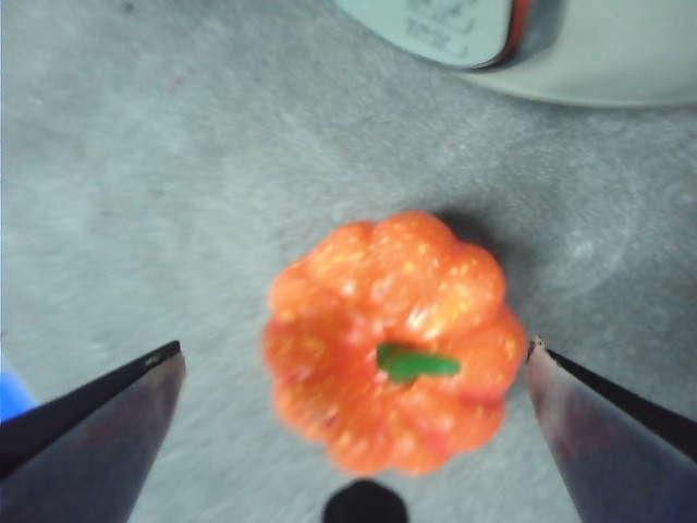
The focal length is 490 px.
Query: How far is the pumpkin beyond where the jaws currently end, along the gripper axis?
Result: 0.8 centimetres or so.
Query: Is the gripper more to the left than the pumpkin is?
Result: yes
